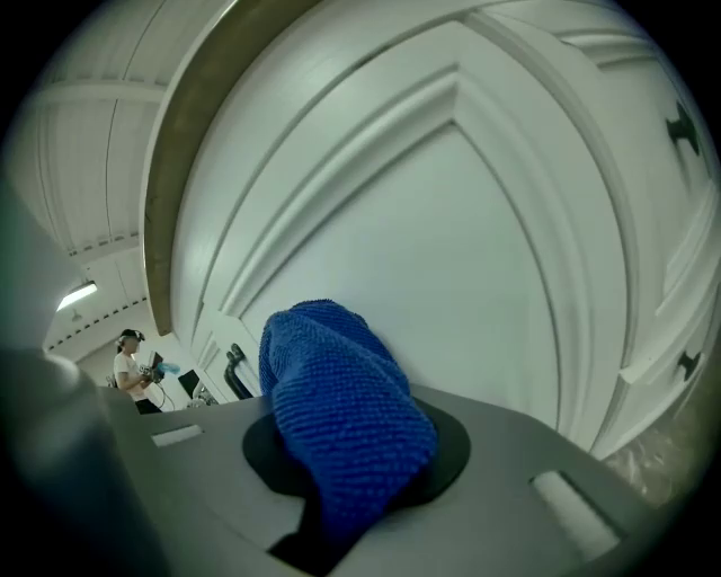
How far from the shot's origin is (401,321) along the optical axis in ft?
0.258

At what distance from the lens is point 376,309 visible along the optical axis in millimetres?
81

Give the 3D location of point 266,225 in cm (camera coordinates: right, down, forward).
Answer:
(-5.3, -3.7, 8.5)

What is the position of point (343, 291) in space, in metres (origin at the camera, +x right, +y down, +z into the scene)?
(-0.009, 0.000, 0.084)

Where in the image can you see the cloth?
(339,393)

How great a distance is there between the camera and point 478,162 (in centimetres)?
4.6

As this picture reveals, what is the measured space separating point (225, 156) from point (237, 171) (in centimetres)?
2.2

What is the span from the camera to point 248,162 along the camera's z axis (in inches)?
2.96

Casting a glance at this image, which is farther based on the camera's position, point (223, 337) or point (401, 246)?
point (223, 337)

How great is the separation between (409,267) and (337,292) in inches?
1.47

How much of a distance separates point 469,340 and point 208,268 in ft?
0.649

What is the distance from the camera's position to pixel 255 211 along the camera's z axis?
0.084m

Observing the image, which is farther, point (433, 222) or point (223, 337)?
point (223, 337)

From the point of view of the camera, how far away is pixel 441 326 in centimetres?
7.3

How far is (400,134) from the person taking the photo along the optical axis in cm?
5.1

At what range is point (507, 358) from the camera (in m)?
0.065

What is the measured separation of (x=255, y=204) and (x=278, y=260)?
0.120 ft

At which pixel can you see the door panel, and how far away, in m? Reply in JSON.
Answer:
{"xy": [450, 247], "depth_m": 0.061}
